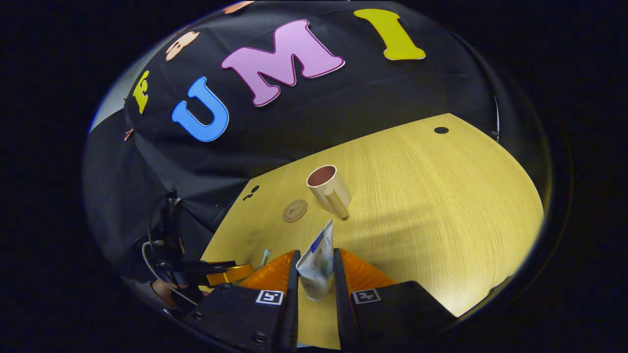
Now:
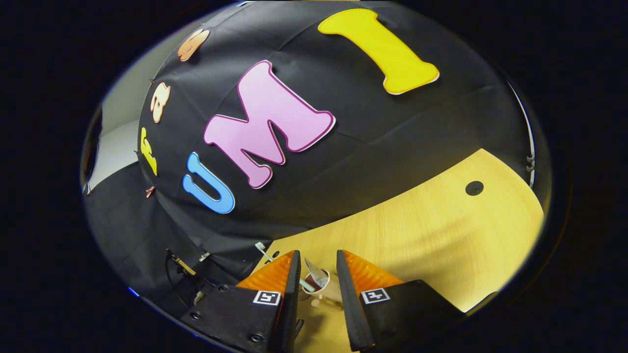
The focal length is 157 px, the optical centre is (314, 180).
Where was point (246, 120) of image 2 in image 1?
[272, 52]
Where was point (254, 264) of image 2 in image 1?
[226, 211]
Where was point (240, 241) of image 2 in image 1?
[215, 181]
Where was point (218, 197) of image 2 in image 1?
[209, 121]
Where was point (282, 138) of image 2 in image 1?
[299, 67]
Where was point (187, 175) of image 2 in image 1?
[183, 102]
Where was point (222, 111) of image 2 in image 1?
[252, 44]
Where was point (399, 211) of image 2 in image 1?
[378, 141]
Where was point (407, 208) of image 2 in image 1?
[386, 139]
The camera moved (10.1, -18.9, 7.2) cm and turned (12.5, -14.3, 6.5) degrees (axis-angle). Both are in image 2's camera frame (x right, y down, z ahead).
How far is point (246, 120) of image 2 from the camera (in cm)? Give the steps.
Same point in image 1: (272, 52)
Lens distortion: too large to triangulate
Depth by eye ≈ 37.5 cm
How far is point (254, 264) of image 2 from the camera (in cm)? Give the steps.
Same point in image 1: (226, 211)
Lens distortion: too large to triangulate
Depth by eye ≈ 90.9 cm
